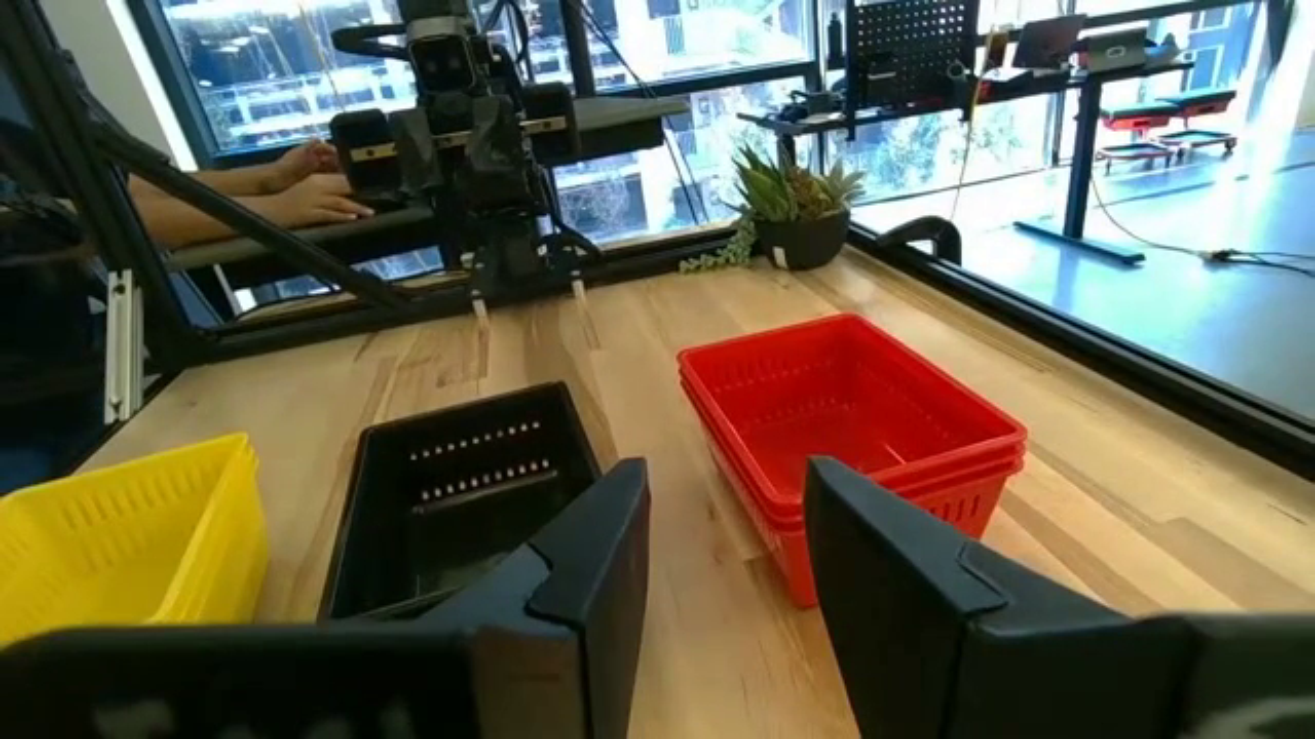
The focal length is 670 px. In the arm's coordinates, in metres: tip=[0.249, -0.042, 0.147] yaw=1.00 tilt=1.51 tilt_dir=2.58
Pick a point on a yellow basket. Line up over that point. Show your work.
Yellow basket: at (134, 545)
Spot straight below the gripper: below the image
Error right in the image ≈ -0.320 m
Error up in the image ≈ 0.199 m
Image right, in the arm's axes = (cos(yaw), sin(yaw)) = (cos(1.00), sin(1.00)) = (0.540, 0.841)
Image up, in the arm's axes = (-sin(yaw), cos(yaw)) = (-0.841, 0.540)
Move = error right · image right + error up · image up = -0.320 · (0.540, 0.841) + 0.199 · (-0.841, 0.540) = (-0.340, -0.162) m
Target = tip + move = (0.249, -0.042) + (-0.340, -0.162) = (-0.091, -0.204) m
Length of the move = √((-0.340)² + (-0.162)²) = 0.377 m
Already lined up (within 0.02 m)? 0.377 ≥ 0.02, so no
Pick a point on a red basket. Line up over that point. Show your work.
Red basket: at (810, 389)
Spot straight below the gripper: below the image
Error right in the image ≈ 0.065 m
Error up in the image ≈ 0.284 m
Image right, in the arm's axes = (cos(yaw), sin(yaw)) = (cos(1.00), sin(1.00)) = (0.540, 0.841)
Image up, in the arm's axes = (-sin(yaw), cos(yaw)) = (-0.841, 0.540)
Move = error right · image right + error up · image up = 0.065 · (0.540, 0.841) + 0.284 · (-0.841, 0.540) = (-0.204, 0.208) m
Target = tip + move = (0.249, -0.042) + (-0.204, 0.208) = (0.045, 0.166) m
Length of the move = √((-0.204)² + 0.208²) = 0.291 m
Already lined up (within 0.02 m)? 0.291 ≥ 0.02, so no
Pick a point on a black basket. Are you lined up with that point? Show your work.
Black basket: at (467, 473)
Spot straight below the gripper: below the image
Error right in the image ≈ -0.143 m
Error up in the image ≈ 0.235 m
Image right, in the arm's axes = (cos(yaw), sin(yaw)) = (cos(1.00), sin(1.00)) = (0.540, 0.841)
Image up, in the arm's axes = (-sin(yaw), cos(yaw)) = (-0.841, 0.540)
Move = error right · image right + error up · image up = -0.143 · (0.540, 0.841) + 0.235 · (-0.841, 0.540) = (-0.275, 0.007) m
Target = tip + move = (0.249, -0.042) + (-0.275, 0.007) = (-0.026, -0.035) m
Length of the move = √((-0.275)² + 0.007²) = 0.275 m
Lined up (within 0.02 m)? 0.275 ≥ 0.02, so no
